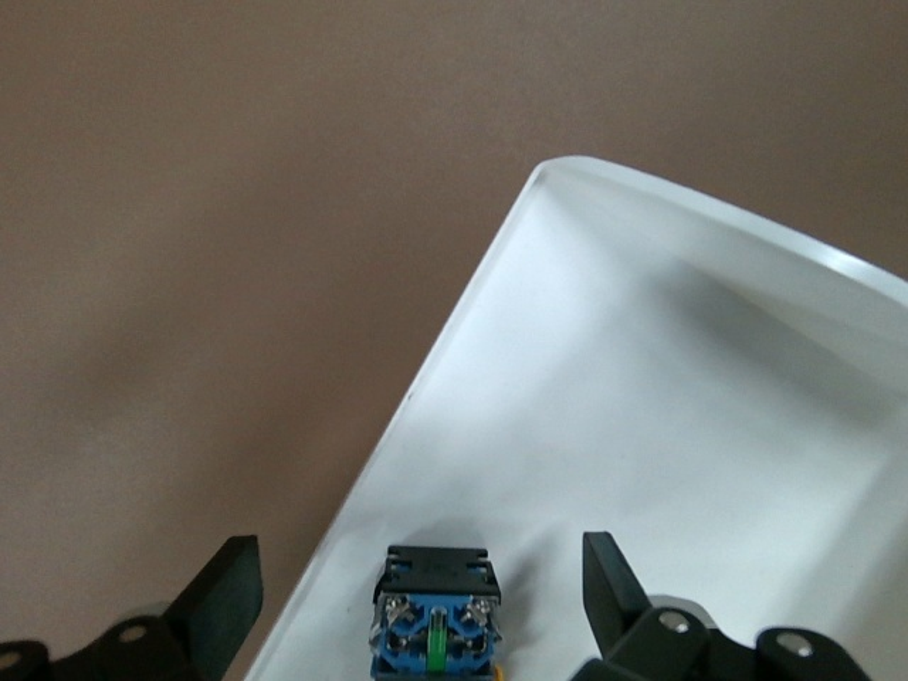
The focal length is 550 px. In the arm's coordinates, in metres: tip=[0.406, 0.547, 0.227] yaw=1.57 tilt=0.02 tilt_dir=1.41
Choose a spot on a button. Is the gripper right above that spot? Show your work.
Button: at (436, 627)
Where the gripper would land: (421, 542)
Offset right in the image ≈ 0.004 m
Offset up in the image ≈ -0.015 m
Image right, in the arm's axes = (cos(yaw), sin(yaw)) = (cos(1.57), sin(1.57)) = (0.001, 1.000)
Image up, in the arm's axes = (-sin(yaw), cos(yaw)) = (-1.000, 0.001)
Move = offset right × image right + offset up × image up = 0.004 × (0.001, 1.000) + (-0.015) × (-1.000, 0.001) = (0.015, 0.004) m
Target = tip + move = (0.406, 0.547) + (0.015, 0.004) = (0.421, 0.551) m
Distance to move = √(0.015² + 0.004²) = 0.016 m
Lined up (within 0.02 m)? 0.016 < 0.02, so yes
